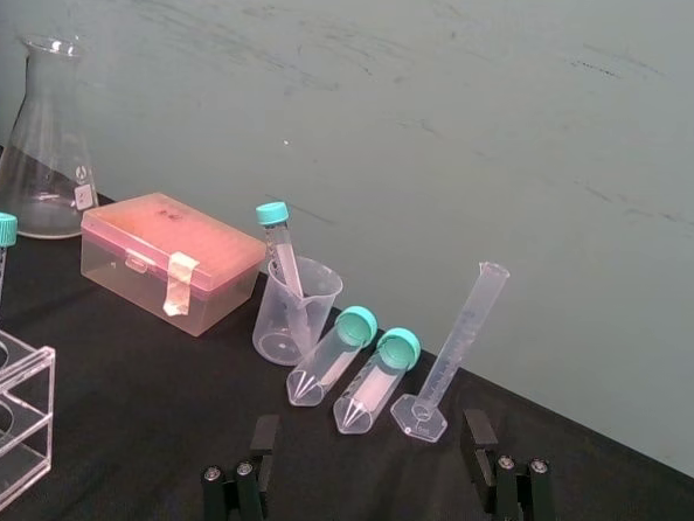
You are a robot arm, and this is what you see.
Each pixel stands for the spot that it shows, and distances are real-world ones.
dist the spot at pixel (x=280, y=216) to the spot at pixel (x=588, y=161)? Close to 41.3 cm.
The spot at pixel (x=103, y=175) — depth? Depth: 82.7 cm.
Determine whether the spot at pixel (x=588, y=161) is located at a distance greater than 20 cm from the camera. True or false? true
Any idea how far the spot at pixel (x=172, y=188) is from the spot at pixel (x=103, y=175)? Looks like 15.5 cm.
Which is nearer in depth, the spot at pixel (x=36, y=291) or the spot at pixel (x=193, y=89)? The spot at pixel (x=36, y=291) is the nearer one.
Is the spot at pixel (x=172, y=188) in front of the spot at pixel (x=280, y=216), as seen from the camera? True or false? false
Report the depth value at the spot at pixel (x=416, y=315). Roughly 68.8 cm from the viewpoint.
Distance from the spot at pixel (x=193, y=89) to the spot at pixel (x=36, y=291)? Close to 47.6 cm.
